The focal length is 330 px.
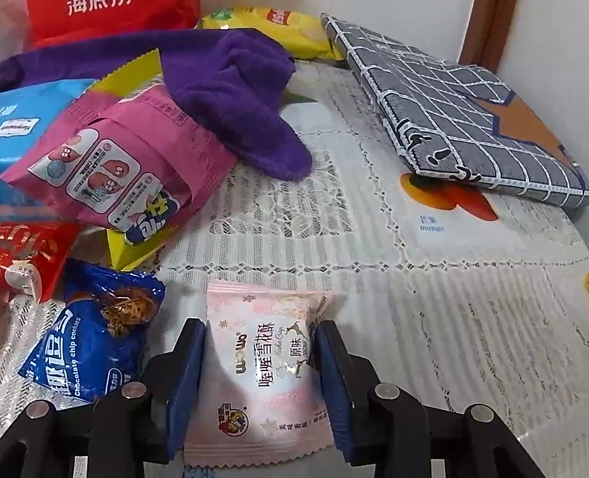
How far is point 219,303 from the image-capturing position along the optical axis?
0.12 meters

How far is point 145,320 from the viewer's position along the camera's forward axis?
0.375ft

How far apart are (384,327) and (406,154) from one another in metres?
0.13

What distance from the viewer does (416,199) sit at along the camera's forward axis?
0.20 meters

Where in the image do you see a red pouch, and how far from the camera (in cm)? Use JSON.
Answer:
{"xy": [15, 256], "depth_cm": 10.1}

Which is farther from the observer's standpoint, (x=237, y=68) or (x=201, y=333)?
(x=237, y=68)

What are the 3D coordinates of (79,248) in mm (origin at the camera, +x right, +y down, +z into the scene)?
(-107, 4, 139)

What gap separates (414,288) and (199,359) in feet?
0.35

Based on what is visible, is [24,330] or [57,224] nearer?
[24,330]

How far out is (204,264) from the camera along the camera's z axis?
146 mm

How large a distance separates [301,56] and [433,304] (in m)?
0.33

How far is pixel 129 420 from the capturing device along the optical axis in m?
0.06

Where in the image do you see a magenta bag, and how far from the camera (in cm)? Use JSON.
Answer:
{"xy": [126, 166], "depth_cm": 11.5}

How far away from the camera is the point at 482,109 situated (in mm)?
314

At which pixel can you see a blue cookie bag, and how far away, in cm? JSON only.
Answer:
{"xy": [94, 341], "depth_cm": 9.4}

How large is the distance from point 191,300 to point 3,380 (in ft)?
0.31

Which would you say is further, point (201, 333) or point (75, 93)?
point (75, 93)

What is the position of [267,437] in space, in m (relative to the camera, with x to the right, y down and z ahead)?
(-0.007, 0.062, 0.089)

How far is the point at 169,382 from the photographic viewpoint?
0.08 m

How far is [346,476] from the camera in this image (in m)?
0.09

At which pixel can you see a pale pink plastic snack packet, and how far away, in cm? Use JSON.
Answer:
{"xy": [262, 381], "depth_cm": 9.4}
